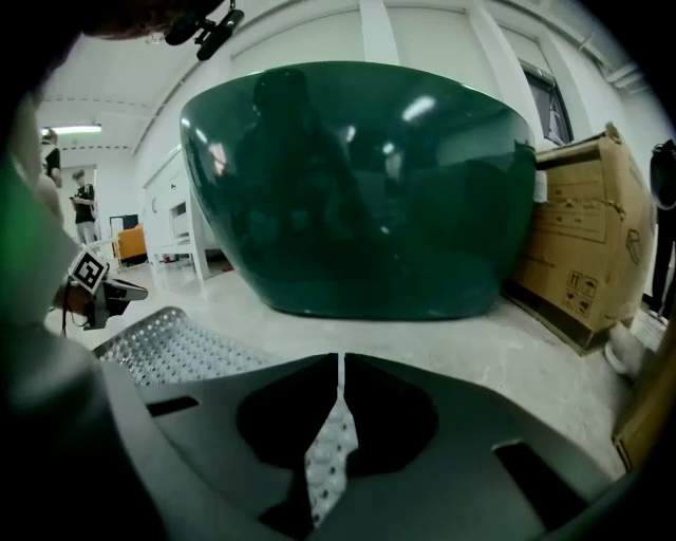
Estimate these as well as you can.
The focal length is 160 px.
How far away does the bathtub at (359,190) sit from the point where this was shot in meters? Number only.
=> 0.229
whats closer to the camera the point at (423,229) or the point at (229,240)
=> point at (423,229)
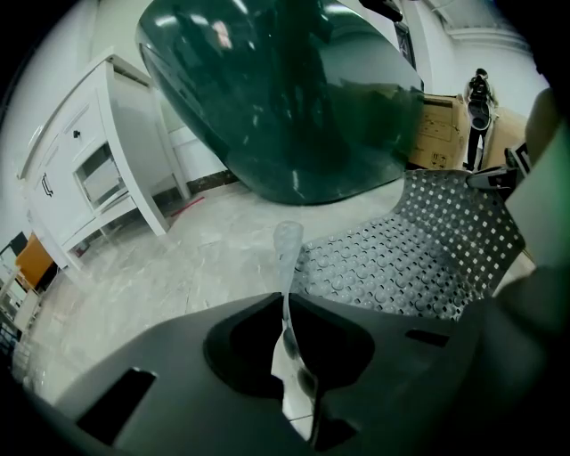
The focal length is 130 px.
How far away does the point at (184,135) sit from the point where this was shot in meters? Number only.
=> 0.592
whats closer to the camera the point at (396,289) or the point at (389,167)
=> point at (396,289)
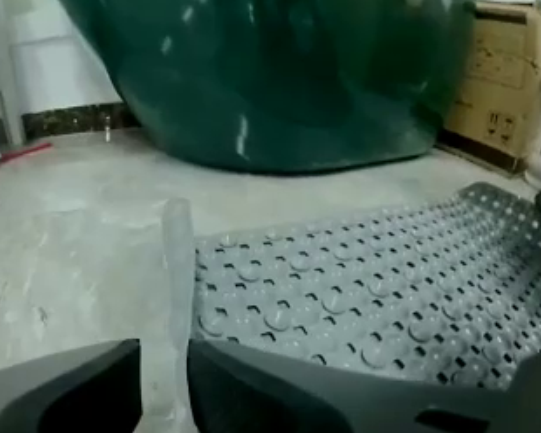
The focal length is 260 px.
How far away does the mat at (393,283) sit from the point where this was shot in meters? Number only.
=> 0.270
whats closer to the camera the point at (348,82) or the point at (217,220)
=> point at (217,220)
